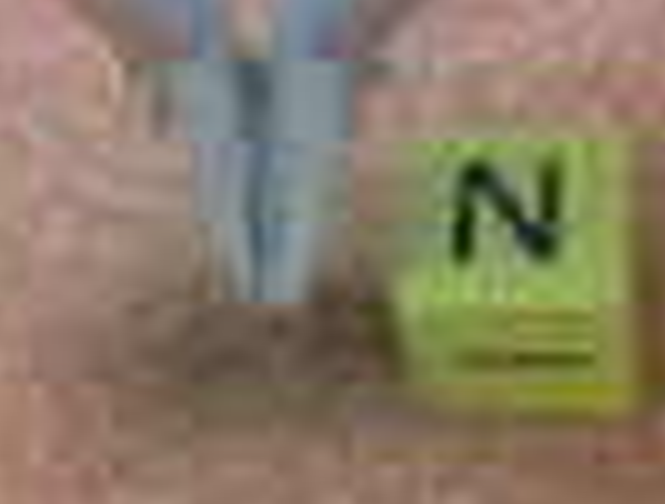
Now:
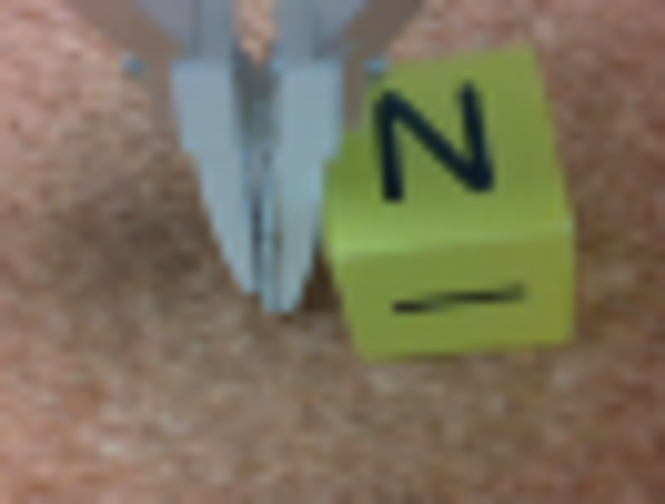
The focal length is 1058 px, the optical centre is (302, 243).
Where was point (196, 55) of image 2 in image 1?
moved
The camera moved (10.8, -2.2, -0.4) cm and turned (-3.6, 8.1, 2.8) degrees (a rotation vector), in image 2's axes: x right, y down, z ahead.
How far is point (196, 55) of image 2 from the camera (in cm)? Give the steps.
In image 1: it moved, so can't triangulate
Depth by eye ≈ 20.2 cm
